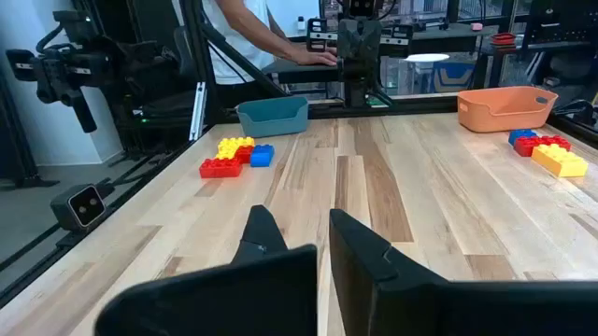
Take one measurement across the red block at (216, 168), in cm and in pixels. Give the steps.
Real span ≈ 7.0 cm
Opposite edges: (199, 168), (241, 168)
Apparent span = 241 - 199 = 42 px
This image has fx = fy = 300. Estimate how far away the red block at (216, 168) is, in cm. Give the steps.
Depth = focal length × real span / apparent span = 300 × 7.0 / 42 = 50.0 cm
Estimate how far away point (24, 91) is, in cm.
262.7
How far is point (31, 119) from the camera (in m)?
2.743
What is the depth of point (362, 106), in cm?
74.1
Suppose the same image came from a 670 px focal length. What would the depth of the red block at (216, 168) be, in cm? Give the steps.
Depth = focal length × real span / apparent span = 670 × 7.0 / 42 = 111.7 cm
